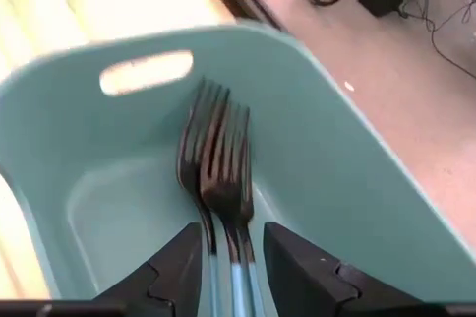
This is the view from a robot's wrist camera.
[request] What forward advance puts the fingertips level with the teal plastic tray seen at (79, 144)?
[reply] 63 millimeters forward.
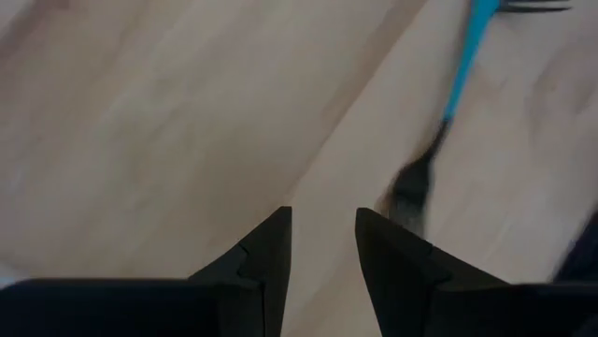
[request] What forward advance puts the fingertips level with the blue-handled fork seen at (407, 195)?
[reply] 63 millimeters forward.
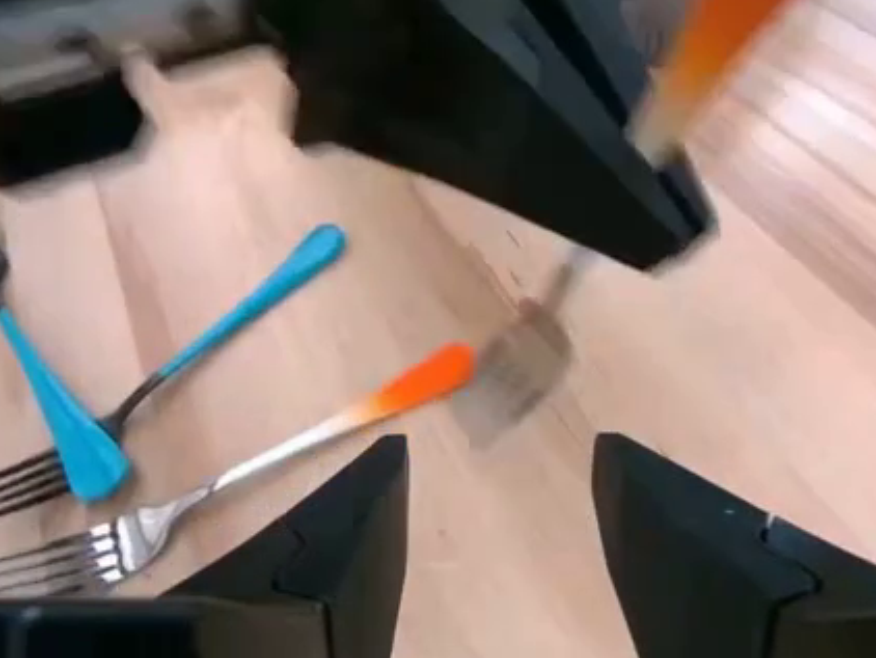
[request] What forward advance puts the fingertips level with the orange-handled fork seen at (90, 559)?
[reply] 82 millimeters forward.
